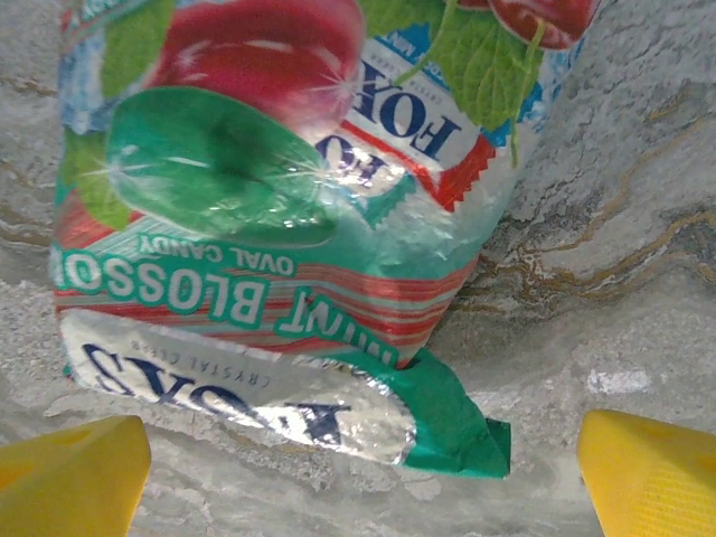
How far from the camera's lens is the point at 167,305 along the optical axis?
101 mm

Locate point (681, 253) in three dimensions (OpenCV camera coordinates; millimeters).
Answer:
(79, -4, 105)

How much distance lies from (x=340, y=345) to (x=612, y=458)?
5.6 centimetres

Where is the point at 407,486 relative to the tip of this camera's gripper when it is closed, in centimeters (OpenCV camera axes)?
(1.5, 3.7, 5.1)

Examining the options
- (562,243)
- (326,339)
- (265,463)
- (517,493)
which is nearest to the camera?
(326,339)

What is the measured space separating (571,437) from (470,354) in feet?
0.126

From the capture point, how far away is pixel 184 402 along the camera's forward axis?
104mm

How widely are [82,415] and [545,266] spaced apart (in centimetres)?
17.9

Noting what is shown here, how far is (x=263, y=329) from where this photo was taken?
0.095 m

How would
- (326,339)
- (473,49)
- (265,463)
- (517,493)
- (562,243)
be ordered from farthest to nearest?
(265,463)
(517,493)
(562,243)
(326,339)
(473,49)

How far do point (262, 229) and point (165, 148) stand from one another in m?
0.025

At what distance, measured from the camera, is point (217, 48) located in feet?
0.259

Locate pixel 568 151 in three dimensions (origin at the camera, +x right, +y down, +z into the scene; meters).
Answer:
(0.051, -0.028, 0.105)

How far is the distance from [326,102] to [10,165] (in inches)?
5.20

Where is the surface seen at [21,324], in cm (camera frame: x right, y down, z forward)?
(-12.9, 2.1, 16.5)

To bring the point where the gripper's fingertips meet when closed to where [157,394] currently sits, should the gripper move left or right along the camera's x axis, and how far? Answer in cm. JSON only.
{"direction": "left", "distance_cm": 5.1}

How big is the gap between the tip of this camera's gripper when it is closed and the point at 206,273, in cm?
5.0

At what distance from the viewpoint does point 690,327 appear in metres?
0.110

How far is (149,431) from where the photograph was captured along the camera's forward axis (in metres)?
0.165

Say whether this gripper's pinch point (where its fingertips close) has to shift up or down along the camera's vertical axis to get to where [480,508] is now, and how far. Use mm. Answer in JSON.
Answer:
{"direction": "down", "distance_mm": 42}

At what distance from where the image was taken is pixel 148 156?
0.088 metres

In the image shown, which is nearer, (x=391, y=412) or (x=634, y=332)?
(x=391, y=412)

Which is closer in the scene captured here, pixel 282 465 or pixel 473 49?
pixel 473 49

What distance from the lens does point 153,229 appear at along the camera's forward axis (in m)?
0.095

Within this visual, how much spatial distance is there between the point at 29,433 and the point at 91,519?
144mm

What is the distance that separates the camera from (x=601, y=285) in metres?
0.112
